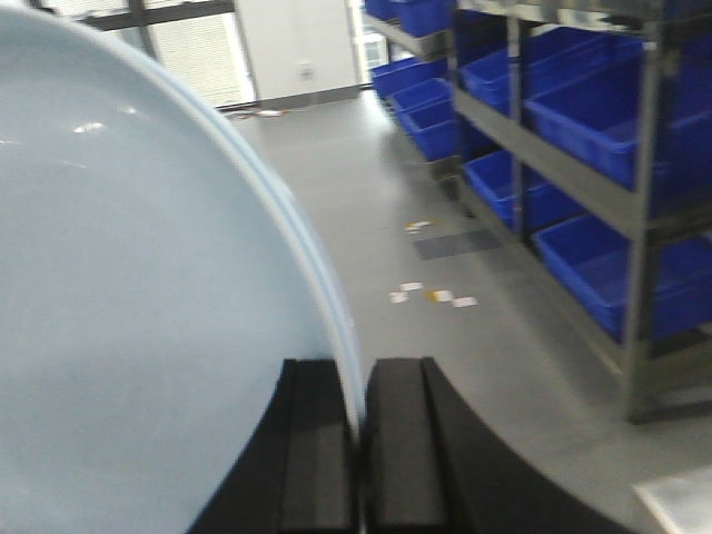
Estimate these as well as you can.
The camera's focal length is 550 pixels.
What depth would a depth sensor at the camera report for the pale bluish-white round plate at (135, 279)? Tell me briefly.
0.14 m from the camera.
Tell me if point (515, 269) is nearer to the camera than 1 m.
No
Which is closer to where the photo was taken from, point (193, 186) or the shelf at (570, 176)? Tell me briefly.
Looks like point (193, 186).
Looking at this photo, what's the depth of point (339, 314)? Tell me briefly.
0.11 m, roughly.
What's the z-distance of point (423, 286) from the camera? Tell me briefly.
About 2.01 m.
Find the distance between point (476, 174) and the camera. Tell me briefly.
Around 2.11 m.
